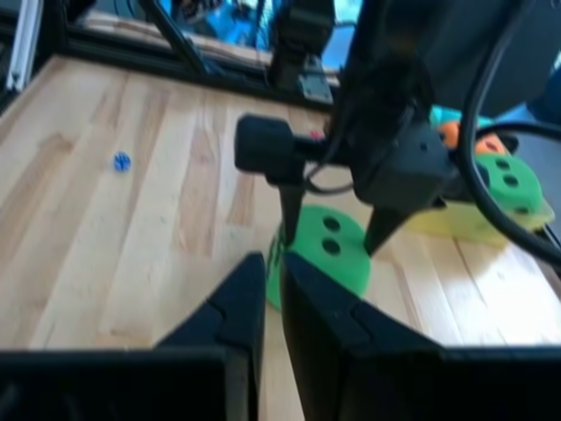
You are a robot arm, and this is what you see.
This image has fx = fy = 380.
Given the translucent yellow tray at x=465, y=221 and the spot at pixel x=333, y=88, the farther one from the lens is the spot at pixel x=333, y=88.
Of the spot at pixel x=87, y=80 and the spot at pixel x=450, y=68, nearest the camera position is the spot at pixel x=450, y=68.
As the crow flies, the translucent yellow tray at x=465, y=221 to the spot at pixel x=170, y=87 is 45.4 cm.
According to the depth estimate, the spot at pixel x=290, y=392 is 31.3 cm from the camera.
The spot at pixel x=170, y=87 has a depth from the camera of 57.2 cm.
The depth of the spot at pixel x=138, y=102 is 52.3 cm.
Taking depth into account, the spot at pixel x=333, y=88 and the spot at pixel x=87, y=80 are 40.2 cm apart.
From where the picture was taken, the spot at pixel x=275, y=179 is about 26.8 cm away.
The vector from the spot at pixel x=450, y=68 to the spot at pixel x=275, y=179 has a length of 12.7 cm.
